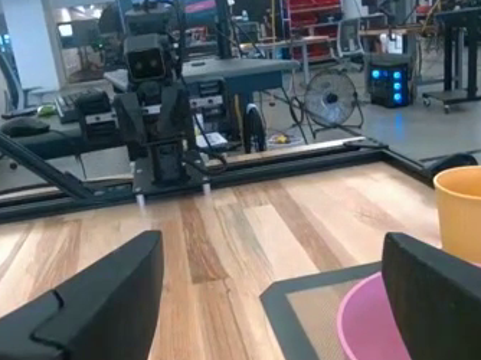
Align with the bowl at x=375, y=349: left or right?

right

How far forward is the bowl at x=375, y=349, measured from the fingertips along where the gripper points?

157 mm

